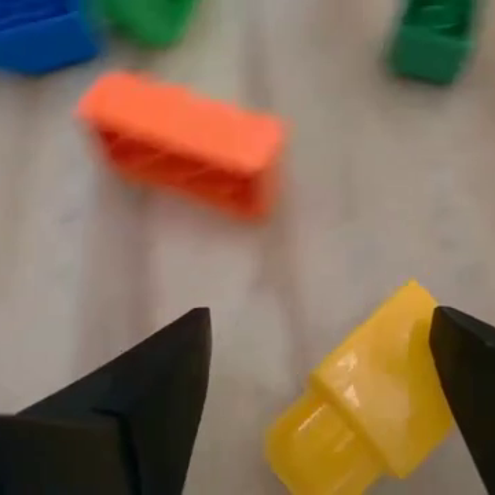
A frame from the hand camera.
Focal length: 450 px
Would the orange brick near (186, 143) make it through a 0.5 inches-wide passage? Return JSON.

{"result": false}

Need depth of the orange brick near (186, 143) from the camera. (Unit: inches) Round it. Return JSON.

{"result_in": 5}

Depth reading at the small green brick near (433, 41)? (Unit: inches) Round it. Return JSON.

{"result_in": 6}

